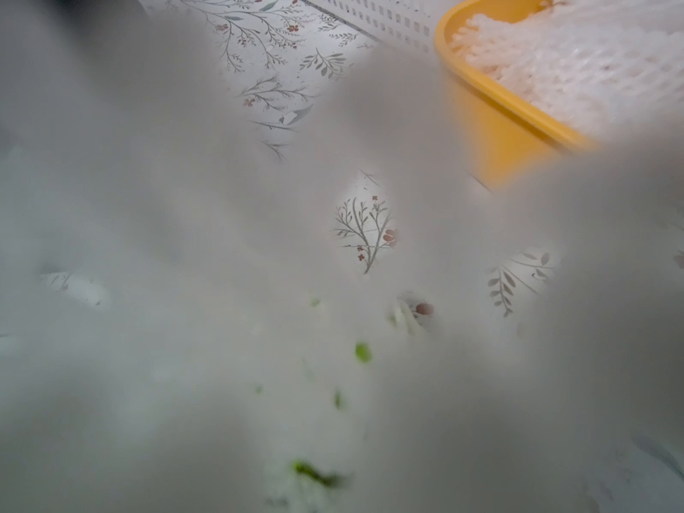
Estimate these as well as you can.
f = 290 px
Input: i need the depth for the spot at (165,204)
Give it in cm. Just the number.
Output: 20.9
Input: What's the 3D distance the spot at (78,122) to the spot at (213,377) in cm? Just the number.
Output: 28.4
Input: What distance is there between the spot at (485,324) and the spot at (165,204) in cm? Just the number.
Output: 22.8
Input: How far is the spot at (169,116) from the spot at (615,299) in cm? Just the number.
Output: 35.7
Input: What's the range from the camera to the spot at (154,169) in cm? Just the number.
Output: 22.7
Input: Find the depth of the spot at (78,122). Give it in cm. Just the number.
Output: 26.2
